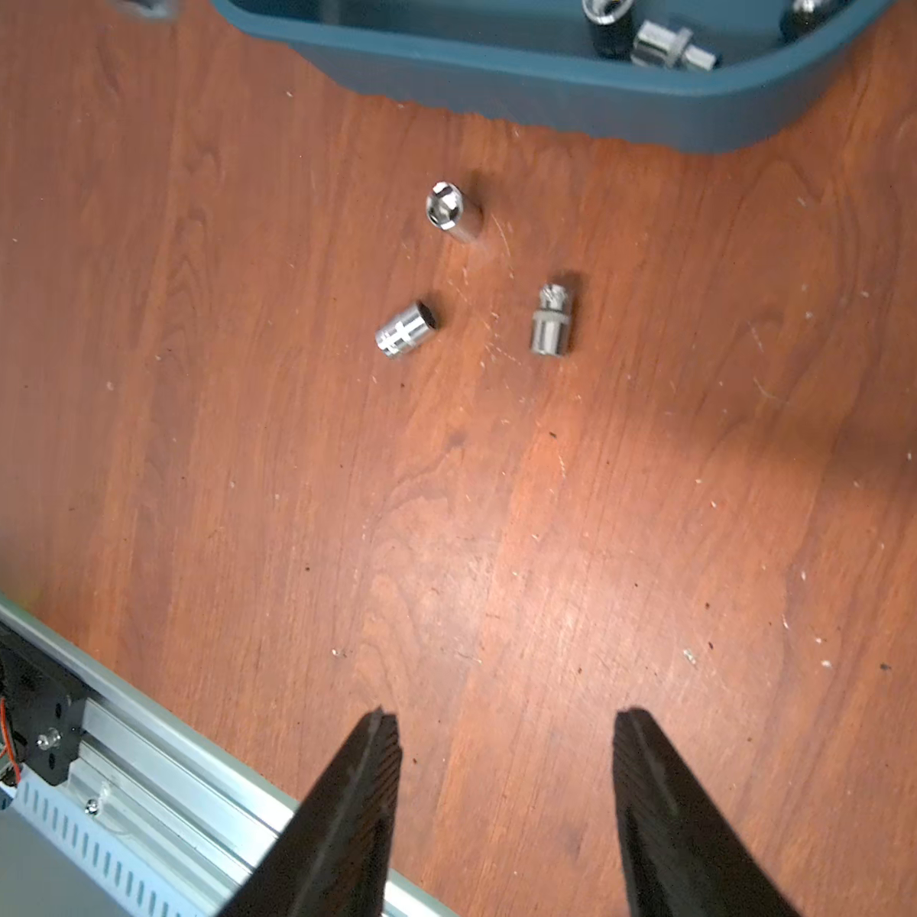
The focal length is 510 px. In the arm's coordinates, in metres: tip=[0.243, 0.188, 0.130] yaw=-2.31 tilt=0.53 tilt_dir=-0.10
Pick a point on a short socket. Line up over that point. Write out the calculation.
Short socket: at (407, 329)
Where the gripper would land: (615, 572)
Gap right in the image ~ -0.089 m
Gap up in the image ~ 0.095 m
Image right, in the arm's axes = (cos(yaw), sin(yaw)) = (cos(-2.31), sin(-2.31)) = (-0.674, -0.739)
Image up, in the arm's axes = (-sin(yaw), cos(yaw)) = (0.739, -0.674)
Move = gap right * image right + gap up * image up = -0.089 * (-0.674, -0.739) + 0.095 * (0.739, -0.674) = (0.130, 0.002) m
New position = tip + move = (0.243, 0.188) + (0.130, 0.002) = (0.373, 0.190) m
Distance to move = sqrt(0.130**2 + 0.002**2) = 0.130 m
Lined up already (within 0.02 m)? 0.130 >= 0.02, so no
